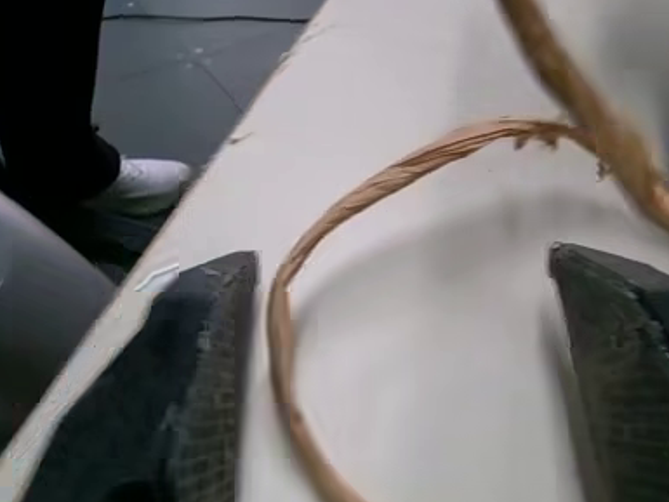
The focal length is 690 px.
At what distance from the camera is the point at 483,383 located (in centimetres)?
10.9

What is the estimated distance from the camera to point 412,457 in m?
0.100

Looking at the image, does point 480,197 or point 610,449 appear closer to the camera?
point 610,449

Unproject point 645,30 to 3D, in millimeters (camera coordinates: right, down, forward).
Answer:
(86, -61, 184)

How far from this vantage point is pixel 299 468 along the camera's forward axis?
98 mm

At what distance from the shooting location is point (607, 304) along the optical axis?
8.6 cm

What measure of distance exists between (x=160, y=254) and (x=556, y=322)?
0.070 meters

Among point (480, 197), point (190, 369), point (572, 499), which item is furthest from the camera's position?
point (480, 197)

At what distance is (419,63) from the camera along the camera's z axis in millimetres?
170

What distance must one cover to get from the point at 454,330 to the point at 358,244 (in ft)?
0.079

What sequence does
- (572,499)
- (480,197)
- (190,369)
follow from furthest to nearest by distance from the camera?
1. (480,197)
2. (572,499)
3. (190,369)

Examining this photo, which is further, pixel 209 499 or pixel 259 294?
pixel 259 294

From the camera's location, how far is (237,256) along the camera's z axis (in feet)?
0.355

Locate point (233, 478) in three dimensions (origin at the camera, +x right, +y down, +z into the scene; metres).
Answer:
(-0.013, 0.030, 0.093)

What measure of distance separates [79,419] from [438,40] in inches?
5.57

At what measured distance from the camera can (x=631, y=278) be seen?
8.5 centimetres

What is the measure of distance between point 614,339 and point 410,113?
0.084 m

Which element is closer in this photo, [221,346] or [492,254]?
[221,346]

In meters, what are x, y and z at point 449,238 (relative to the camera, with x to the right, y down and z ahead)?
(0.021, -0.002, 0.128)

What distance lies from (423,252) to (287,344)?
0.034 meters

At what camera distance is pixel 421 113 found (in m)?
0.155

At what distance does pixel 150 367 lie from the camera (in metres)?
0.073
